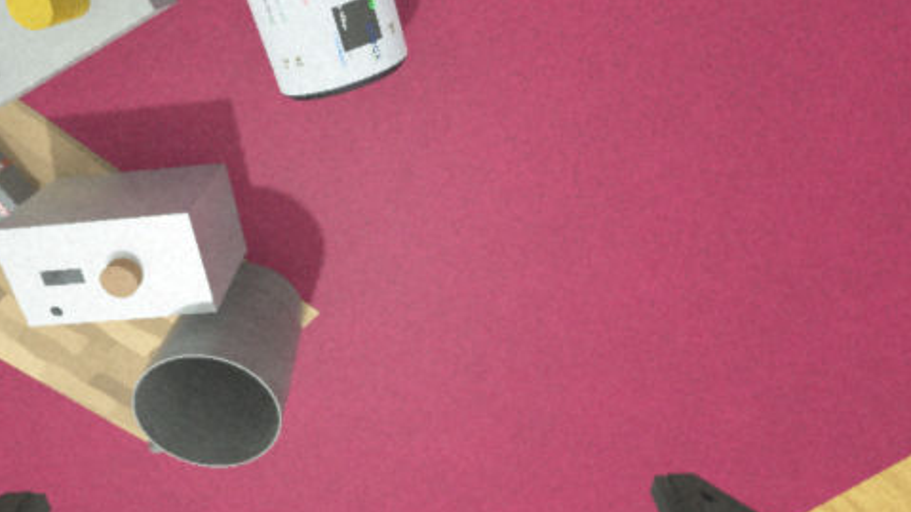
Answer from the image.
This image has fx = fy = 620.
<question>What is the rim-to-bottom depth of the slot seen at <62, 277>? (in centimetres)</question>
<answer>roughly 1.2 cm</answer>
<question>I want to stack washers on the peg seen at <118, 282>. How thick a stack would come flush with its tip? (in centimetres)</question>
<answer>roughly 1.0 cm</answer>
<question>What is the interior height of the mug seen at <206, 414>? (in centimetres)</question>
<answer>roughly 10.8 cm</answer>
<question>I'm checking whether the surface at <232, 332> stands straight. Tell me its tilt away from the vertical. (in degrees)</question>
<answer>roughly 1°</answer>
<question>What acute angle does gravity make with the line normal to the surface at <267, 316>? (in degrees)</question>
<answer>roughly 88°</answer>
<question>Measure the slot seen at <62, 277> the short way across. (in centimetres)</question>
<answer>roughly 1.1 cm</answer>
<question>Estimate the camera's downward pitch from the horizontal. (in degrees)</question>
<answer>roughly 60°</answer>
